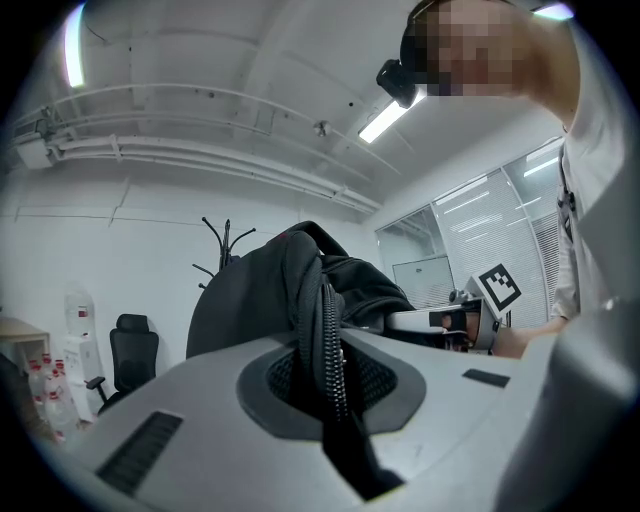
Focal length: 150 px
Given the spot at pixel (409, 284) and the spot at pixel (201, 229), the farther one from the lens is the spot at pixel (409, 284).
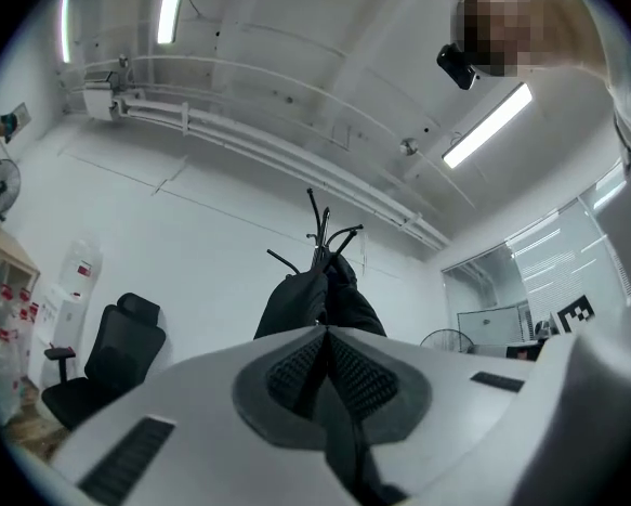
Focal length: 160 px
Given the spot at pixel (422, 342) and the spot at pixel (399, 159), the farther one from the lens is the spot at pixel (399, 159).
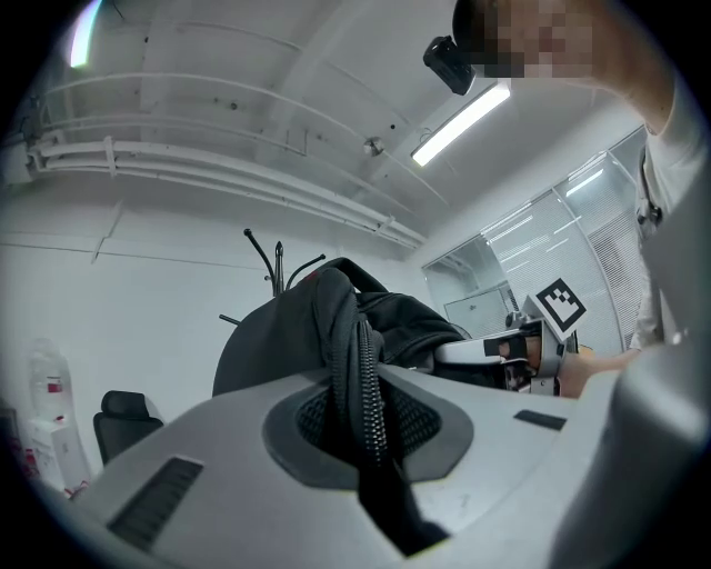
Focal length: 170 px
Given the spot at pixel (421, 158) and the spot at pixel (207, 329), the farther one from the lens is the spot at pixel (421, 158).
